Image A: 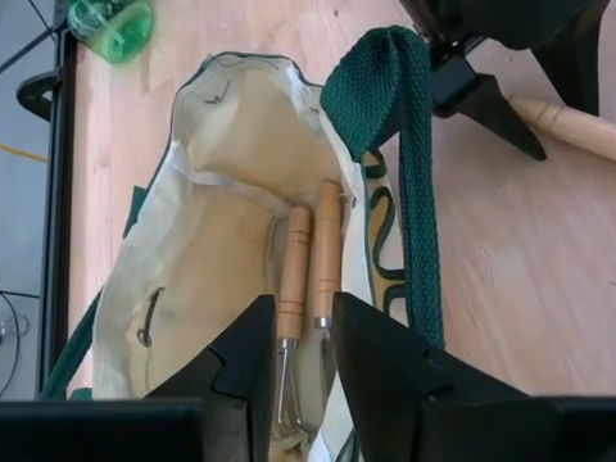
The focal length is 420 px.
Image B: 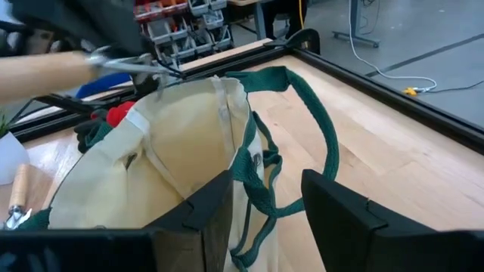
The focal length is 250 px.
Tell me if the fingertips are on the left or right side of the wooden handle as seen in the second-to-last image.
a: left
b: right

a

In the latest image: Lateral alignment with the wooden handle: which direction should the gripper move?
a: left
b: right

a

